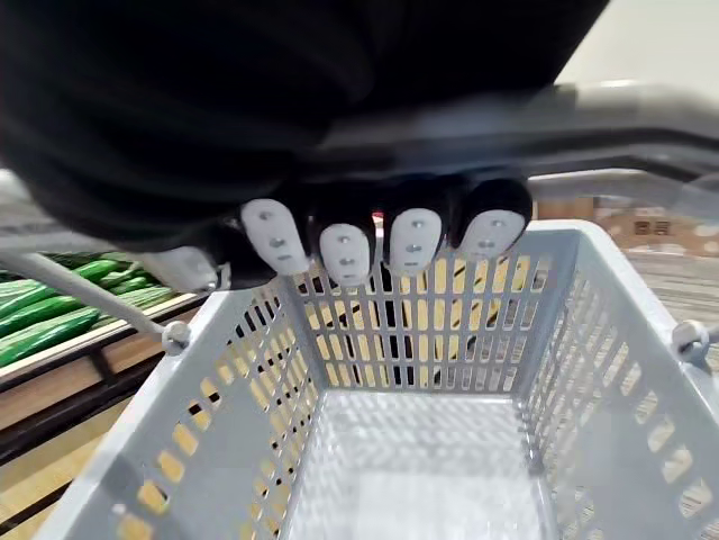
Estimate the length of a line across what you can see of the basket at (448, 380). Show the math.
Actual span ≈ 23.0 cm
Edge pixels: (147, 380), (706, 380)
Span in the image = 706 − 147 = 559 px
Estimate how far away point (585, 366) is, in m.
0.204
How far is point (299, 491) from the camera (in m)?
0.300
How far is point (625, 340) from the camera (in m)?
0.160
